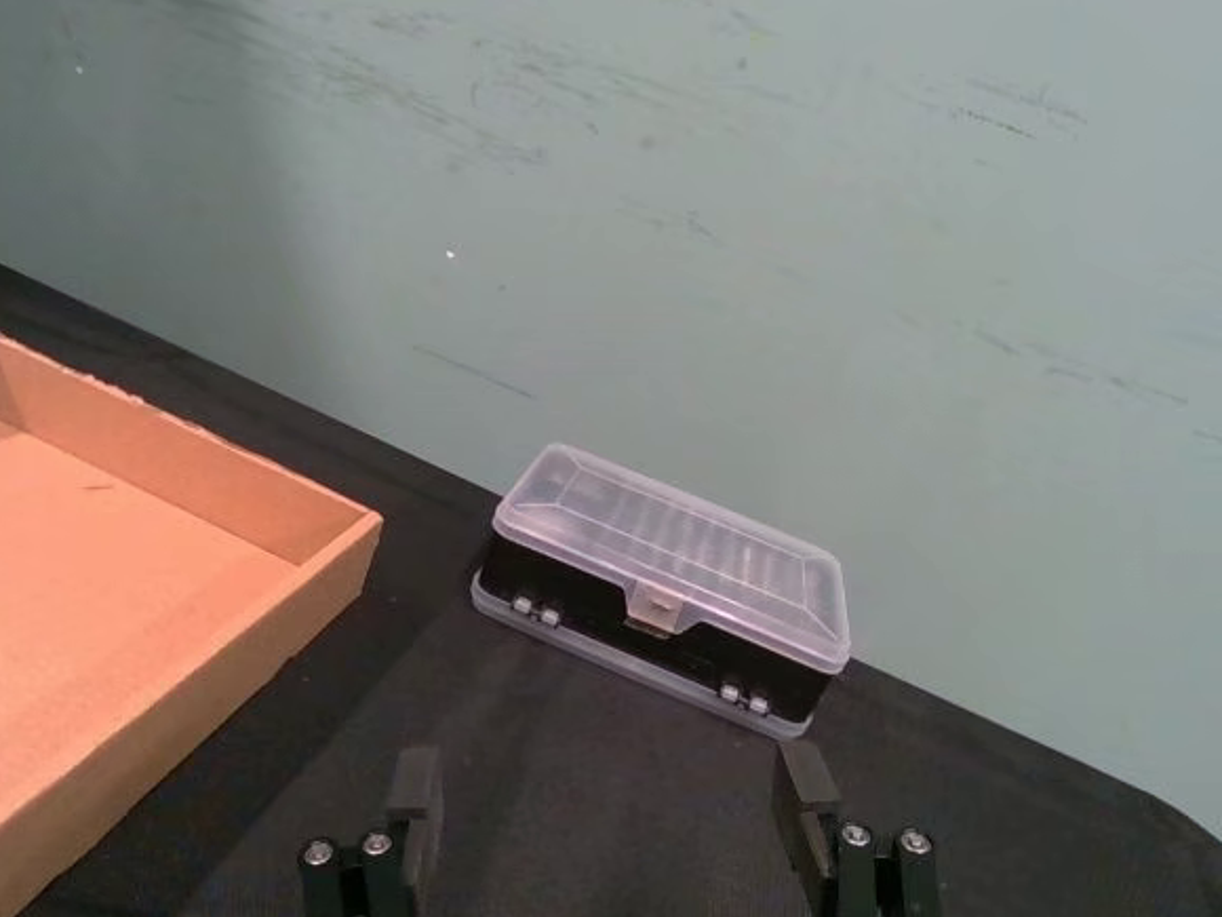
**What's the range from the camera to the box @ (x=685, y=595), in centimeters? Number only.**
33.3

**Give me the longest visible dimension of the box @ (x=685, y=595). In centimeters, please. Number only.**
15.1

